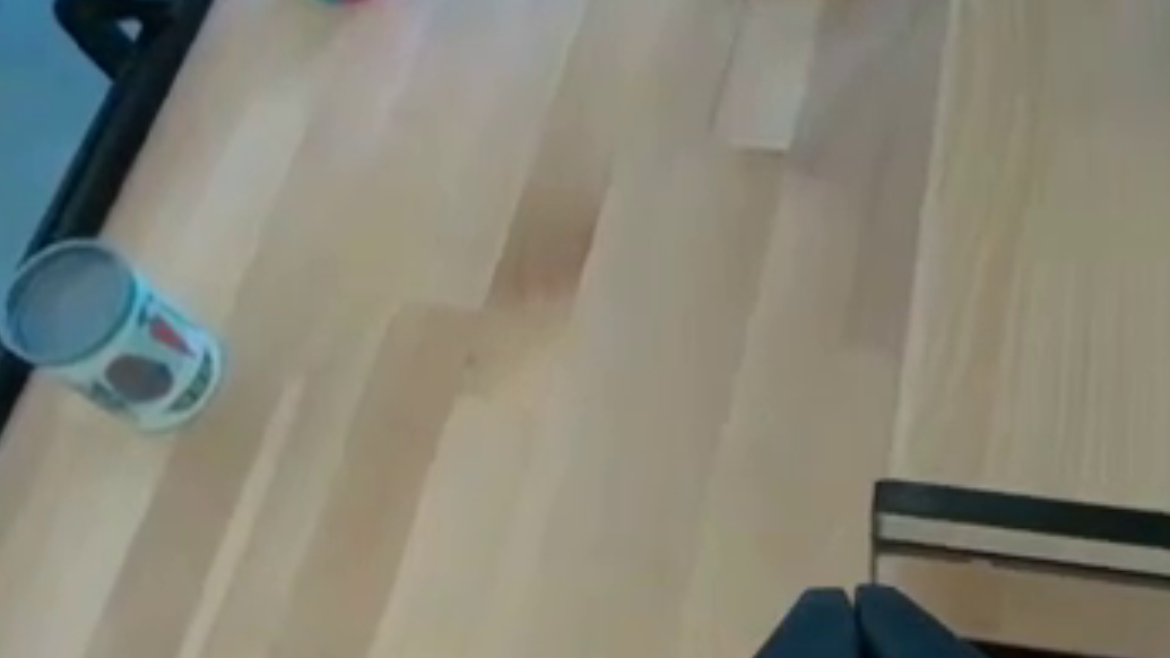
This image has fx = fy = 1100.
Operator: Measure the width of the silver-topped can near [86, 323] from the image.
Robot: Roughly 2.4 inches.
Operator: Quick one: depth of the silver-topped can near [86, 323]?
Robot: Roughly 20.1 inches.
